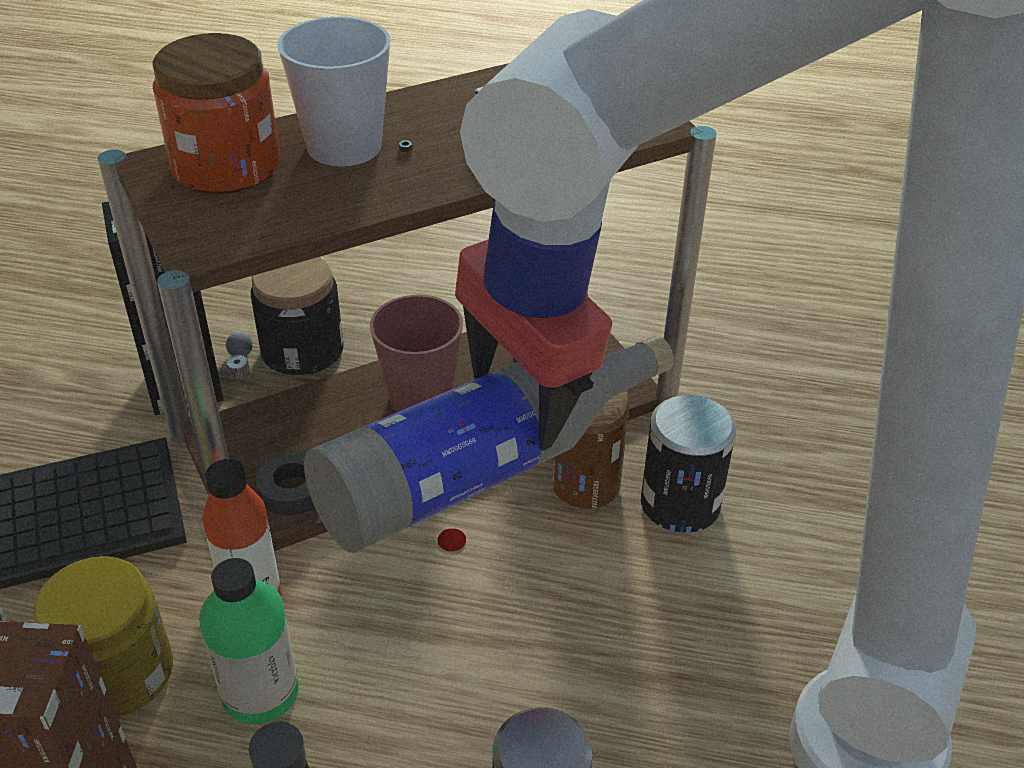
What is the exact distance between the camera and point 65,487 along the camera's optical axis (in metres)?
1.076

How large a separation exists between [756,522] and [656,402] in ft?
0.552

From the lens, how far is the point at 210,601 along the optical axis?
856 mm

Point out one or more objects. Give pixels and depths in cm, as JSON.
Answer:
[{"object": "gear", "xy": [238, 367], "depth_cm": 120.1}, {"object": "cup", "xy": [338, 92], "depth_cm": 87.7}]

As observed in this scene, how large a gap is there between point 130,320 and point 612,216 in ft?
2.001

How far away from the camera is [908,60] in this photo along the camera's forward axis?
1.748m

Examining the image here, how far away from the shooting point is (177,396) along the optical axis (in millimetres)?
1106

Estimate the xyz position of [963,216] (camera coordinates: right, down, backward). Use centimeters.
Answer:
(21.8, -8.1, -56.5)

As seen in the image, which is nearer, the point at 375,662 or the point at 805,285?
the point at 375,662

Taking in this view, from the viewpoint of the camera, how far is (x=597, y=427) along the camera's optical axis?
1014 mm

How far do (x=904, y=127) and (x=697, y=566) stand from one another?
0.849m

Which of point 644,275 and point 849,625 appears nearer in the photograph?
point 849,625

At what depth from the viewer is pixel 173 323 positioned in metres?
0.835

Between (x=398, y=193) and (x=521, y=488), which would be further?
(x=521, y=488)

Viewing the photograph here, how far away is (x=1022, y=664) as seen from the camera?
3.173 ft

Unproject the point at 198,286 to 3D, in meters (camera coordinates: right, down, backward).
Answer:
(-0.223, -0.069, -0.835)

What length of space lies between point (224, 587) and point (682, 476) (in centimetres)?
40.0

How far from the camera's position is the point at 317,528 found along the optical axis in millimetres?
1054
